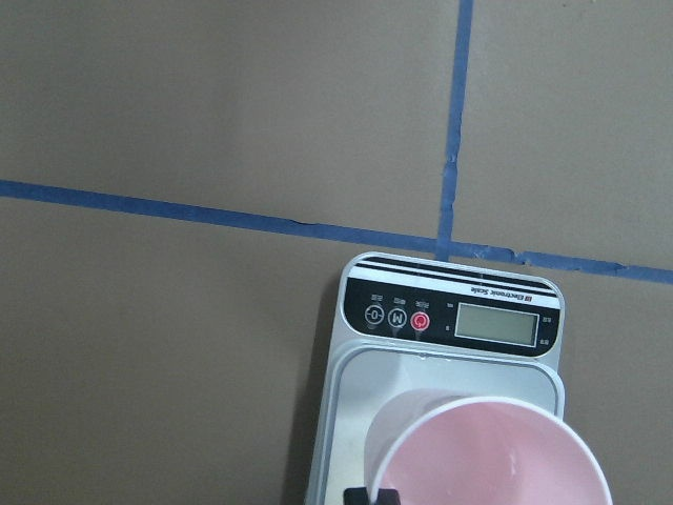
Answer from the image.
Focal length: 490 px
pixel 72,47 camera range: 30.6 cm
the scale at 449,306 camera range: 31.0 cm
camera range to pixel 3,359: 29.5 cm
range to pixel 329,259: 32.1 cm
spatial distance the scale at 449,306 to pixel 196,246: 16.5 cm
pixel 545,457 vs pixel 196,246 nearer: pixel 545,457
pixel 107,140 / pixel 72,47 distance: 6.3 cm
